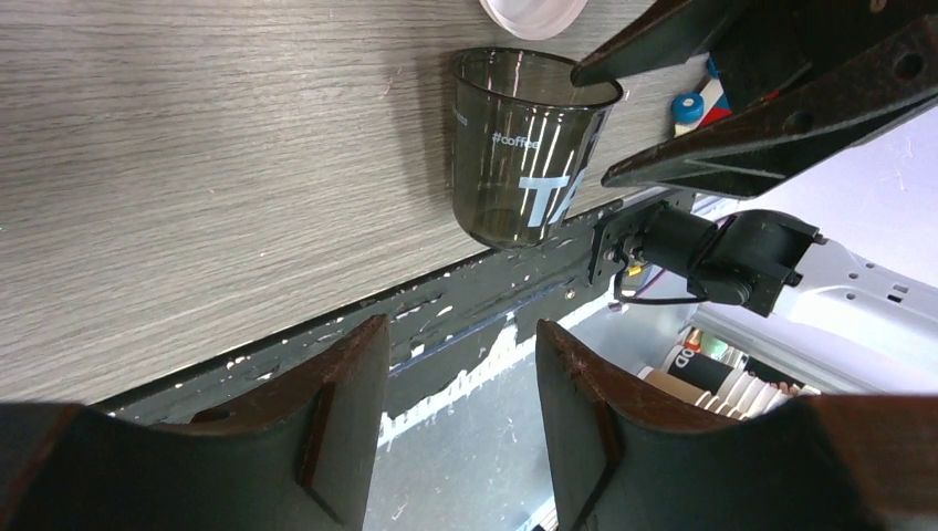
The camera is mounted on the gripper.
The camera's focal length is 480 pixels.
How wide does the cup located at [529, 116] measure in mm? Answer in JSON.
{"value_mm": 69}
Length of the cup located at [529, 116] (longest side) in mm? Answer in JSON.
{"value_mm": 106}
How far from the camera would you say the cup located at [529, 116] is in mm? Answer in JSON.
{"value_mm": 208}
